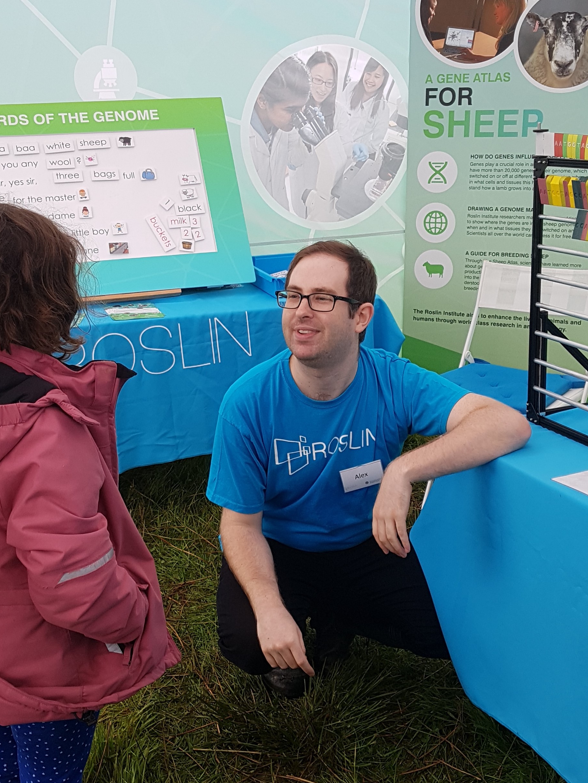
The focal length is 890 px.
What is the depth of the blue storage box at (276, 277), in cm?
410.5
